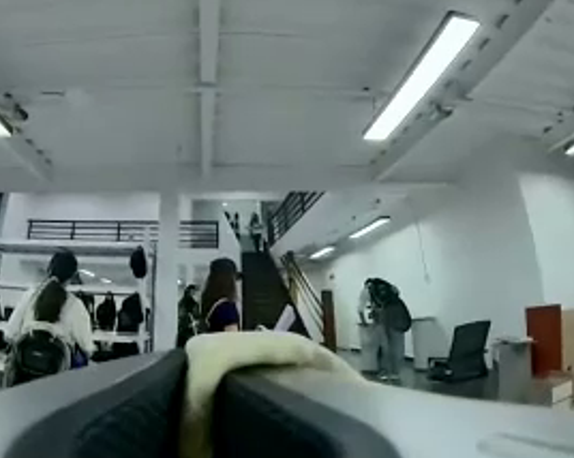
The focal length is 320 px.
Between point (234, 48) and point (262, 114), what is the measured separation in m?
0.84

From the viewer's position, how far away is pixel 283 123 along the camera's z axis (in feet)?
9.49

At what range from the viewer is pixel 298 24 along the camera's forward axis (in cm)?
181.0

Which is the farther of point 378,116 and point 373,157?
point 373,157

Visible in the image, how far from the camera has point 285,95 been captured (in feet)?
8.03

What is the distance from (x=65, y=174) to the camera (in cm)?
313.8

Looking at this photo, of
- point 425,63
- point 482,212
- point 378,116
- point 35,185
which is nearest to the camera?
point 425,63

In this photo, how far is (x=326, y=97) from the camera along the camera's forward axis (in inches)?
102.37

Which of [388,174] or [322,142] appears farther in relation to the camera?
[388,174]

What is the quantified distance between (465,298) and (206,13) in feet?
14.40

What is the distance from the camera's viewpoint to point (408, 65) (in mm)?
2299

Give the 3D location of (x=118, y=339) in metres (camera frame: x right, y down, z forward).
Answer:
(-1.337, 0.959, 2.383)

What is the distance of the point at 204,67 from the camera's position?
1798mm

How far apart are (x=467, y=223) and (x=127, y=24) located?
4348mm

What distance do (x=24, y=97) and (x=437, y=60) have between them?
116.73 inches

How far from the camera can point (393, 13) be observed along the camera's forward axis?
1.80 meters

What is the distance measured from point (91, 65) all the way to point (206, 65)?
879mm

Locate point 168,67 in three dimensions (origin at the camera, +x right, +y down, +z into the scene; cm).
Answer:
(-79.2, -114.6, 198.4)

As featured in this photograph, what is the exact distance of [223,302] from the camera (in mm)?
2100

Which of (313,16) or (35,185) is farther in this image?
(35,185)

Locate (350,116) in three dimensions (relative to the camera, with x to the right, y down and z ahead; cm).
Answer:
(60.4, -100.7, 291.7)

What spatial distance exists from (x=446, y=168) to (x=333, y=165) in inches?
63.33

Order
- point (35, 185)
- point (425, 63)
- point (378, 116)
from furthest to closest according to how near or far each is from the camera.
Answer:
1. point (35, 185)
2. point (378, 116)
3. point (425, 63)
